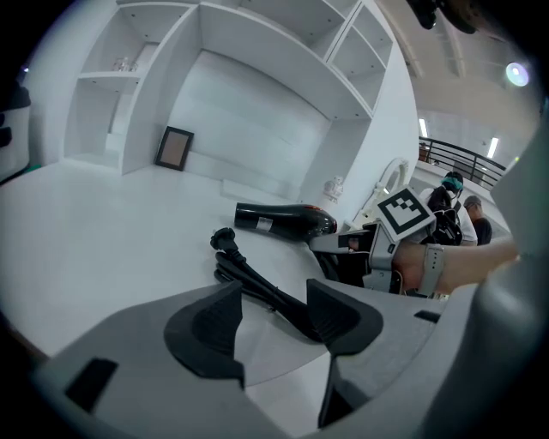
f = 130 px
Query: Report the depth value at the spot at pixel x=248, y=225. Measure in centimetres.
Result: 23.8 cm
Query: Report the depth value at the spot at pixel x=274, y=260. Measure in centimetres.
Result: 21.5 cm
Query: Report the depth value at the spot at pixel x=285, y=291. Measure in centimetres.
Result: 16.0 cm
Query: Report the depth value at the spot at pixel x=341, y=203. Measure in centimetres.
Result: 91.3 cm
